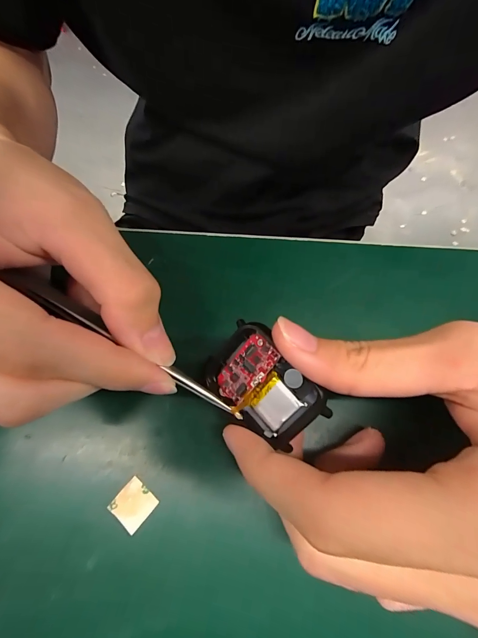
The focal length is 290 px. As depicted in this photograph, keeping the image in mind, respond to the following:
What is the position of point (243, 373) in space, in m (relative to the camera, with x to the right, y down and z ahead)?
(0.002, 0.022, 0.119)

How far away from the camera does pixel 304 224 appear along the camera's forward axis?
1.096 ft

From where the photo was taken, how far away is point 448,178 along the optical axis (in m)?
1.18

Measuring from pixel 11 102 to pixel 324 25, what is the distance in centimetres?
21.9

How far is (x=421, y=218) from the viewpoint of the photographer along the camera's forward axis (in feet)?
3.71

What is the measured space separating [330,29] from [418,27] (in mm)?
55

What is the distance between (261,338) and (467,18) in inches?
8.71

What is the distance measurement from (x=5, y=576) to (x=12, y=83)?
324 millimetres

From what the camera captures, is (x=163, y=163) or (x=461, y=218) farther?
(x=461, y=218)

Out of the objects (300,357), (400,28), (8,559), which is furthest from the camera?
(400,28)

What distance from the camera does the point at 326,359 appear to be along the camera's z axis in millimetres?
98

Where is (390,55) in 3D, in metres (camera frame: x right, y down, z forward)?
(0.106, -0.184, 0.204)

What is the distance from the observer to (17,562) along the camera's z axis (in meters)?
0.17

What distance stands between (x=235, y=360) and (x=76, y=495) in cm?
18.1

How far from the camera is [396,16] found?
0.19 meters

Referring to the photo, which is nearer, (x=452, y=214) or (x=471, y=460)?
(x=471, y=460)

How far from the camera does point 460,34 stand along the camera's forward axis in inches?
6.73

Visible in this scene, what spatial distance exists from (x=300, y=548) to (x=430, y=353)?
73 mm

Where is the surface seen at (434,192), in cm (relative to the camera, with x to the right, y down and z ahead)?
(77.7, -50.0, 116.0)

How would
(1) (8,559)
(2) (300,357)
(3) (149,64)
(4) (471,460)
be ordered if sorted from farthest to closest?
(3) (149,64), (1) (8,559), (2) (300,357), (4) (471,460)

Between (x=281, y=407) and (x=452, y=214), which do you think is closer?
(x=281, y=407)

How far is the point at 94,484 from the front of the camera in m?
0.22

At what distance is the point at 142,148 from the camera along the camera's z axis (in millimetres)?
359
